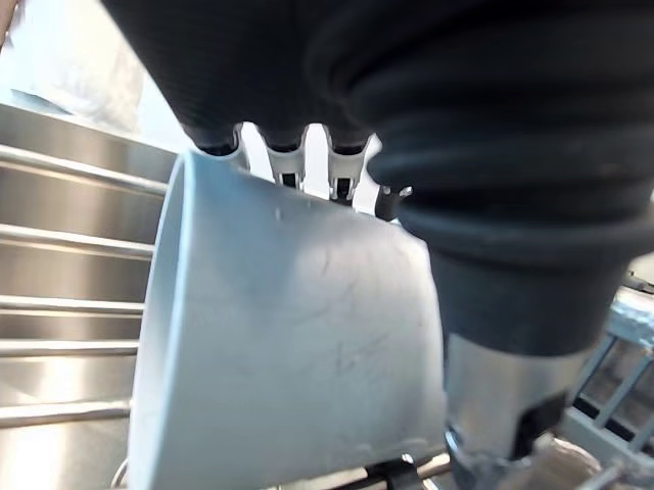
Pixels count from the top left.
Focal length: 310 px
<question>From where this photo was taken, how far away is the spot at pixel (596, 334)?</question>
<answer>6.3 cm</answer>
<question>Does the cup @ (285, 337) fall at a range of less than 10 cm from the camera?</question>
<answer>Yes</answer>
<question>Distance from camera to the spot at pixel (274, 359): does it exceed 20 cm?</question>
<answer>No</answer>
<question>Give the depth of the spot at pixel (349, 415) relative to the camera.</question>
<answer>9.5 cm</answer>
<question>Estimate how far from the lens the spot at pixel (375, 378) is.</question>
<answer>9.8 cm</answer>
